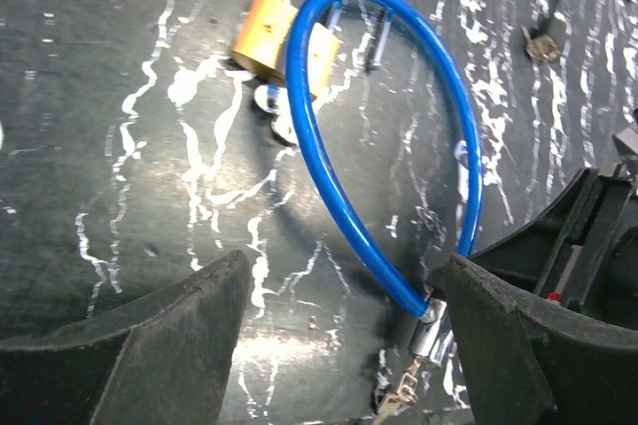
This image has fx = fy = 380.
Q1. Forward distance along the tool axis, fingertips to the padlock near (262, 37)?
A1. 0.137 m from the fingertips.

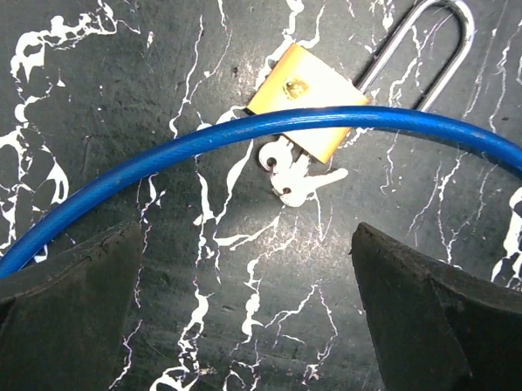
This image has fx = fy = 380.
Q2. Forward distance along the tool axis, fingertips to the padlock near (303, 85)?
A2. 0.095 m from the fingertips.

